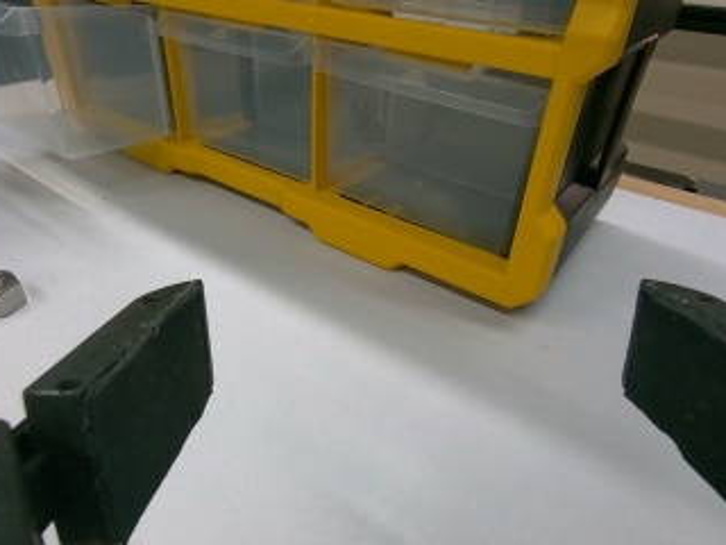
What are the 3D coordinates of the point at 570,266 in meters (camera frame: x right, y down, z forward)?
(0.118, -0.003, 0.277)

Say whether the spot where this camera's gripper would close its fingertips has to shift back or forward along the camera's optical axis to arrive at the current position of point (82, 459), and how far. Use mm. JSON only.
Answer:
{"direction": "back", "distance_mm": 51}

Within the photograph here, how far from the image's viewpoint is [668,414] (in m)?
0.09

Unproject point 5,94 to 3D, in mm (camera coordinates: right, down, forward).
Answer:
(-206, -103, 288)

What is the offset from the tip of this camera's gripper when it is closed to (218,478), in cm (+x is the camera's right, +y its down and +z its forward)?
(-5.8, 5.8, 4.7)

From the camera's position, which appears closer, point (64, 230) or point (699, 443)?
point (699, 443)

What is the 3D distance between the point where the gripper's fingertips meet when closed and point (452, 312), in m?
0.13

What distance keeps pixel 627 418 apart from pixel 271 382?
0.14 meters

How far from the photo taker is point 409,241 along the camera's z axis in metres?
0.25

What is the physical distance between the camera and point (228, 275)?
0.830 ft

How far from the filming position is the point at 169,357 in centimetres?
7.9

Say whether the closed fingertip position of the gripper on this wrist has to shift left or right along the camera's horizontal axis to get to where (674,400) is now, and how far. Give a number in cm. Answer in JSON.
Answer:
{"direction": "right", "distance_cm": 4.3}

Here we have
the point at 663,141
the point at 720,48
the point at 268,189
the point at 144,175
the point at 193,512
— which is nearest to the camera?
the point at 193,512

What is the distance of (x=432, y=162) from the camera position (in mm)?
238

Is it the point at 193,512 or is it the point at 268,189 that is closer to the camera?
the point at 193,512

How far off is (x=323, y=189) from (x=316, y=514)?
181mm

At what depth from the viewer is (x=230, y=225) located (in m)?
0.30

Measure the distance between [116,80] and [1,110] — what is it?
7.4 centimetres

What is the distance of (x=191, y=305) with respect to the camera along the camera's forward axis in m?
0.09

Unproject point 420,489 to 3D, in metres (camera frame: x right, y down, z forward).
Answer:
(0.019, 0.070, 0.159)

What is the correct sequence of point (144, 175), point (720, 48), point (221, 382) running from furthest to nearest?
point (720, 48), point (144, 175), point (221, 382)

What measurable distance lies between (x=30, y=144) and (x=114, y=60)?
15.5 cm

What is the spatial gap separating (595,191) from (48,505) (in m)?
0.25

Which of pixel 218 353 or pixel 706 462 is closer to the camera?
pixel 706 462

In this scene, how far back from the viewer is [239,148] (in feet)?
1.04

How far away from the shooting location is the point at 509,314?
23.8 centimetres

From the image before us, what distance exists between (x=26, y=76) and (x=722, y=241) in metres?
0.43
